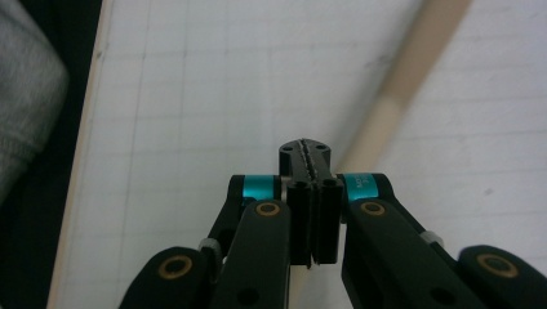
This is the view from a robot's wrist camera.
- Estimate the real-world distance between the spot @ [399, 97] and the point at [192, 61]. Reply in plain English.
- About 114 mm.
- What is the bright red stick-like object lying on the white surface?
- The stick-like object on the white surface isn't bright red; it's a pale tan, wood-like colour.
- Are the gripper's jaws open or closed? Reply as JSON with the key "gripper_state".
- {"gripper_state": "closed"}
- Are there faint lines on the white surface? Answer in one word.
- Yes
